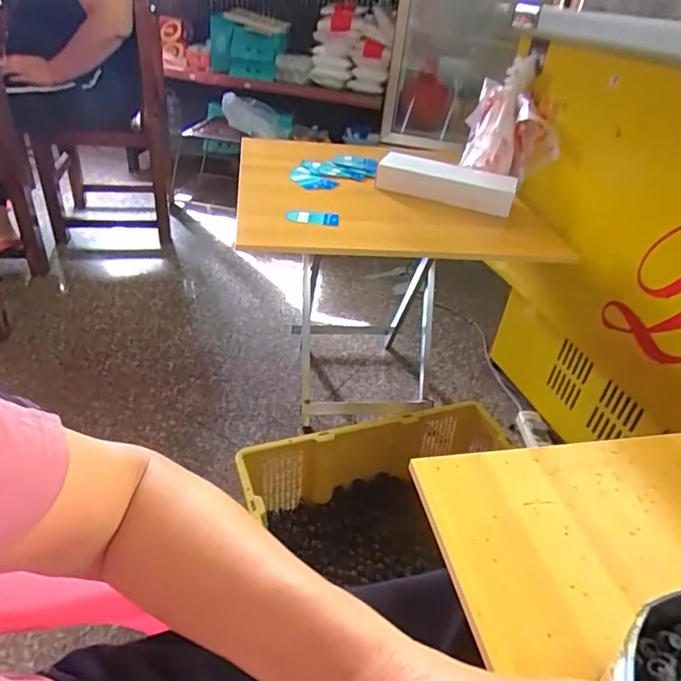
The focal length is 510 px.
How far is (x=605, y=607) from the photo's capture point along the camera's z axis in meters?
0.370

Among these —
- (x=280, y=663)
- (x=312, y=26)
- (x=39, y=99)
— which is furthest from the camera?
(x=312, y=26)

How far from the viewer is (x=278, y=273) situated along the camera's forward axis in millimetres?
1878

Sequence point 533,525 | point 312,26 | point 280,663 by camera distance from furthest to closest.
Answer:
point 312,26 → point 533,525 → point 280,663

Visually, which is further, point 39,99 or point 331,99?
point 331,99

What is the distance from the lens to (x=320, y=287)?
1731 millimetres

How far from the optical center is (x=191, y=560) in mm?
292

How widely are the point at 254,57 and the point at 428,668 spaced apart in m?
2.402

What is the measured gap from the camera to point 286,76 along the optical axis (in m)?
2.172

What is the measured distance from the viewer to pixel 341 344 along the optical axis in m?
1.481

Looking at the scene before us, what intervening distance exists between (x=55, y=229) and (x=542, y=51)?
1.631 m

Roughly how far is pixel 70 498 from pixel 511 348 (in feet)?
4.956

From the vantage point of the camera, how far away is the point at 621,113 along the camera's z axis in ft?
3.123

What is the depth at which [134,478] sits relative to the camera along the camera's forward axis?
1.082ft

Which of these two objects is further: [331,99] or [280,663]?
[331,99]

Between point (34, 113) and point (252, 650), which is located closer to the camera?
point (252, 650)

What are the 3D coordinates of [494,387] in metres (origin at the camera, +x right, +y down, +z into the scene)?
(0.415, 0.127, 1.378)

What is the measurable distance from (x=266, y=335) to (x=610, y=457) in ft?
3.663

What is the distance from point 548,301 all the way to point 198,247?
128.1 centimetres

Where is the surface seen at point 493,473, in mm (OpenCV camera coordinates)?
(138, 120, 463)

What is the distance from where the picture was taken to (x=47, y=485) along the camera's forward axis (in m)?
0.265

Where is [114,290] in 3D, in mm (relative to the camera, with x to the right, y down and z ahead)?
(-714, -158, 1621)

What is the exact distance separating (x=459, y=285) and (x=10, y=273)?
4.572 ft
